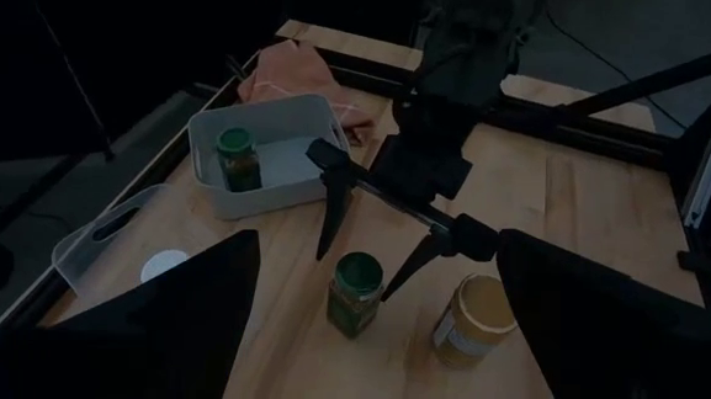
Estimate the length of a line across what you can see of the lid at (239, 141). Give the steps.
Actual size ≈ 4.2 cm
Edges: (217, 141), (253, 141)
Apparent size = 253 - 217 = 36 px
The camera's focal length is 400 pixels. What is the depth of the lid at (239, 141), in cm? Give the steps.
Depth = focal length × actual size / apparent size = 400 × 4.2 / 36 = 46.7 cm
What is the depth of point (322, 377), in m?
0.410
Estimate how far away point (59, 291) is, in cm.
44.2
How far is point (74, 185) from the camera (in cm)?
158.7
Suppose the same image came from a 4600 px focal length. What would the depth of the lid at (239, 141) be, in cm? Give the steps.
Depth = focal length × actual size / apparent size = 4600 × 4.2 / 36 = 536.7 cm
